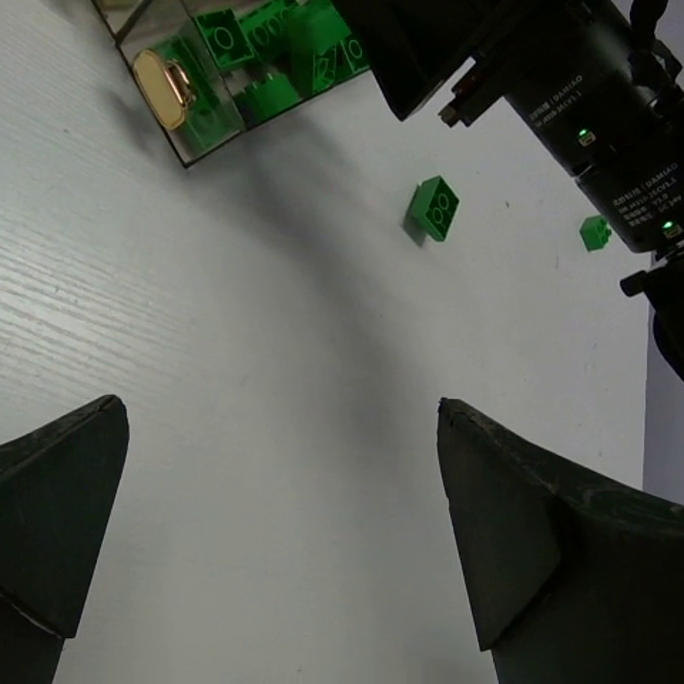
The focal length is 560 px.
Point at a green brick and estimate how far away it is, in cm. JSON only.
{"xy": [271, 96], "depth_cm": 34.2}
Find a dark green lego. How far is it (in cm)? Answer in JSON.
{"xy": [432, 210], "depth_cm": 45.9}
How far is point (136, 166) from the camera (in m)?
0.320
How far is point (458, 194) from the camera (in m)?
0.523
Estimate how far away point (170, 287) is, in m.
0.328
